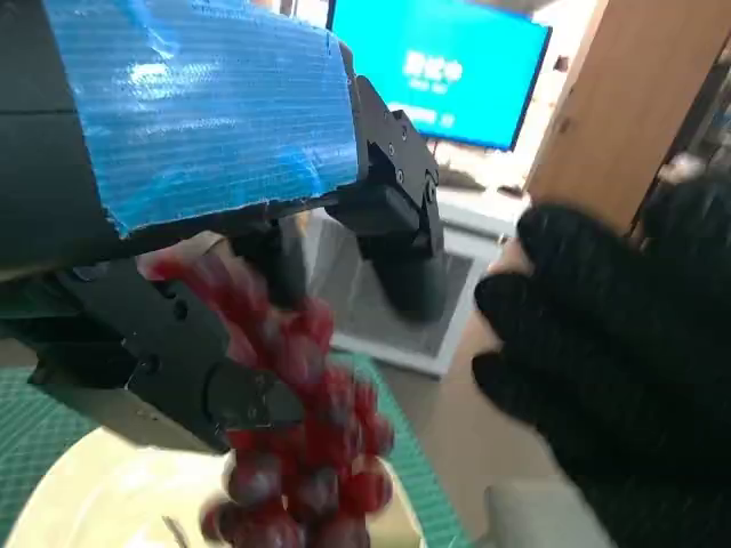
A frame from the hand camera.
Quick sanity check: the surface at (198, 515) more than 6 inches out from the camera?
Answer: yep
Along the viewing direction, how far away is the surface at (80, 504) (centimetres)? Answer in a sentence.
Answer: The camera is separated from the surface at (80, 504) by 27.7 centimetres.
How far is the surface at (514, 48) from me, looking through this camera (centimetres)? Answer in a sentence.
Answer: Seen from the camera, the surface at (514, 48) lies at a depth of 115.9 centimetres.
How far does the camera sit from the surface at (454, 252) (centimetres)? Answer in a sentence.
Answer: The camera sees the surface at (454, 252) at a depth of 121.5 centimetres.
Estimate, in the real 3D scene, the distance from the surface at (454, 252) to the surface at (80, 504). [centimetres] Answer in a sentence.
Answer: The vector from the surface at (454, 252) to the surface at (80, 504) has a length of 104.8 centimetres.
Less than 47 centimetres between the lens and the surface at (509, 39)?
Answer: nope
